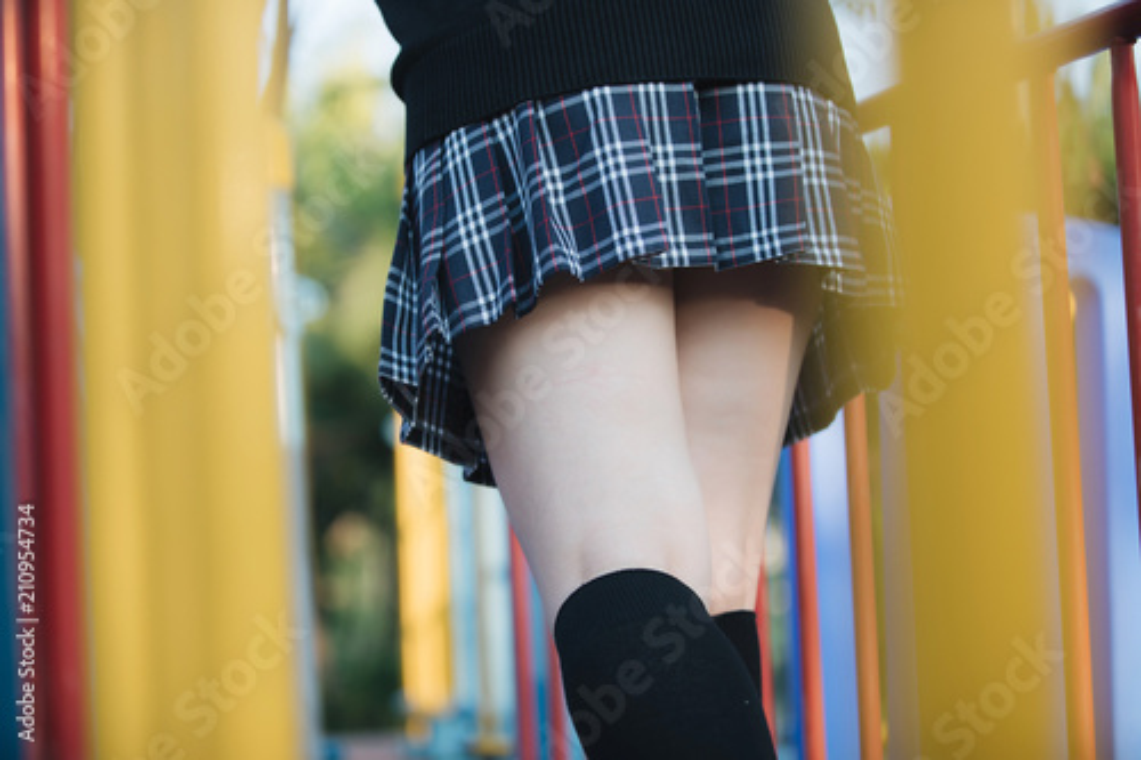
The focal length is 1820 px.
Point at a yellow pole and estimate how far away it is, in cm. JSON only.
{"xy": [423, 587], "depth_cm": 363.2}
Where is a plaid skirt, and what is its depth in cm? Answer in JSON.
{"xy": [635, 215], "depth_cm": 136.0}
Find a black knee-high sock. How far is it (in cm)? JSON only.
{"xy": [653, 674], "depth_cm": 127.0}
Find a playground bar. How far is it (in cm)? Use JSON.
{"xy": [1066, 416], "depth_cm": 181.1}
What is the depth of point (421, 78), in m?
1.463
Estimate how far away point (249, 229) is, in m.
1.879
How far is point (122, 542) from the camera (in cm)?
189.6
